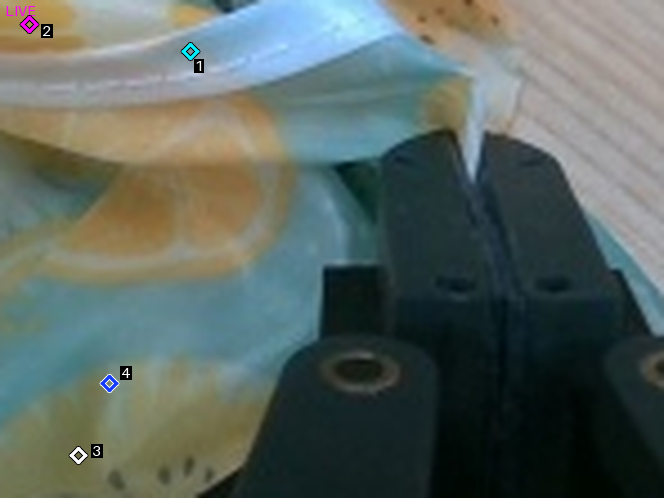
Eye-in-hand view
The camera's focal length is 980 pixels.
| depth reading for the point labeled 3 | 3.7 in. |
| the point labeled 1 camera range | 3.8 in. |
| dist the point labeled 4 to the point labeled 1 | 1.3 in. |
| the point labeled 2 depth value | 3.8 in. |
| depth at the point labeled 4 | 3.8 in. |
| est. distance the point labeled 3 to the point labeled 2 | 1.7 in. |
